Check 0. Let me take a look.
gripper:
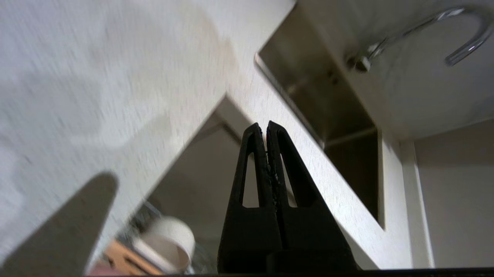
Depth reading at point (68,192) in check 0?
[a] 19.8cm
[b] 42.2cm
[a] 19.8cm
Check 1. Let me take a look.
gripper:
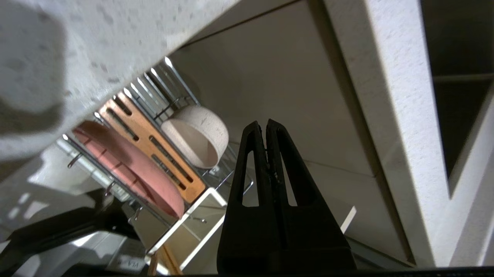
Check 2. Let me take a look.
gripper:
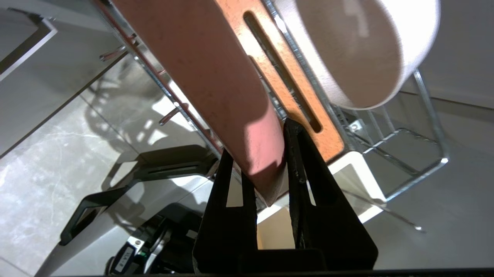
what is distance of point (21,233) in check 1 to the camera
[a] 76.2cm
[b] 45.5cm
[a] 76.2cm
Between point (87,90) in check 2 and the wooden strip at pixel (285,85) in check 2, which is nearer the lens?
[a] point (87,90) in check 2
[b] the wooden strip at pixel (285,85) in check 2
[b] the wooden strip at pixel (285,85) in check 2
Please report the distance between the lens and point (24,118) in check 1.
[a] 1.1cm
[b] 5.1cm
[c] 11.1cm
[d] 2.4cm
[c] 11.1cm
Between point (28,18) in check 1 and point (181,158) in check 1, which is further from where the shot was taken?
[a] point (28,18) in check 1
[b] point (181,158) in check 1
[b] point (181,158) in check 1
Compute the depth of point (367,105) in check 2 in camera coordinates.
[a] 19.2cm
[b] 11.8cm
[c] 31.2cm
[a] 19.2cm
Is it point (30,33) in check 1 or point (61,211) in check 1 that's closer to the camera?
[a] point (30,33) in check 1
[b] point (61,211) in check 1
[a] point (30,33) in check 1
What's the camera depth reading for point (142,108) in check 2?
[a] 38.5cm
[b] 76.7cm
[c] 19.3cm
[b] 76.7cm
